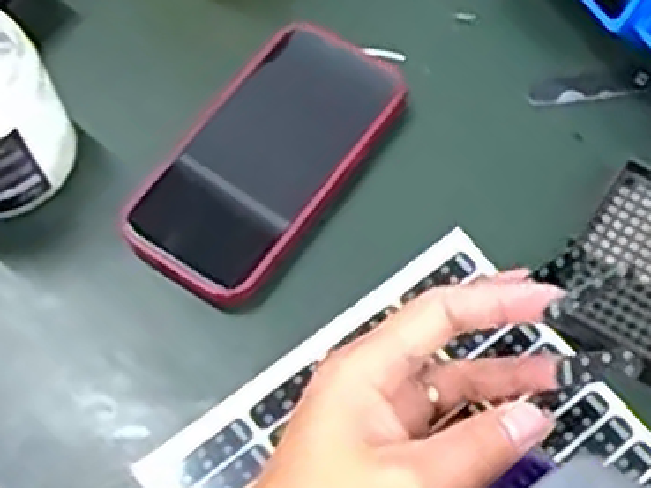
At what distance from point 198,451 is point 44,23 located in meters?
0.260

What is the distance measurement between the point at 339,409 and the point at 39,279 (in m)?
0.212

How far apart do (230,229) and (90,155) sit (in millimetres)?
95

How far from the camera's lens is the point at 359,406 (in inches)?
16.36

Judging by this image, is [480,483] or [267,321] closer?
[480,483]

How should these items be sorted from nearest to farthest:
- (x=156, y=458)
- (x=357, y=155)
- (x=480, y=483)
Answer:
(x=480, y=483) → (x=156, y=458) → (x=357, y=155)

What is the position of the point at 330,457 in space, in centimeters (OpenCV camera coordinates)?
(0.2, 7.7, 40.9)

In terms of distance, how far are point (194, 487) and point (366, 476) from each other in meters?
0.127

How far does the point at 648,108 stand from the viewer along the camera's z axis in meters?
0.567

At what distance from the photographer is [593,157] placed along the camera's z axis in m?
0.561

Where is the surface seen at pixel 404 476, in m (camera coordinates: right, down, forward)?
(0.029, 0.083, 0.403)

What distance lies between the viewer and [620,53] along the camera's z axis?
57.8 cm

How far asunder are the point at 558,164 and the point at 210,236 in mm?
175

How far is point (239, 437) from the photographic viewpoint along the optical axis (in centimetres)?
51.1

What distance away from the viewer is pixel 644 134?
0.563 m

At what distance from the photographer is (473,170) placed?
560mm

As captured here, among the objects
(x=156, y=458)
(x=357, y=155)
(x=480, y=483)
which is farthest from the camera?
(x=357, y=155)

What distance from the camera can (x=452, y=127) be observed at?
57.2 centimetres

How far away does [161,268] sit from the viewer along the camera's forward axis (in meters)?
0.534

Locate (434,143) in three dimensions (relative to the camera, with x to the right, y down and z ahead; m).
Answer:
(0.055, -0.051, 0.569)

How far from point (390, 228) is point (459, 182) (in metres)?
0.042
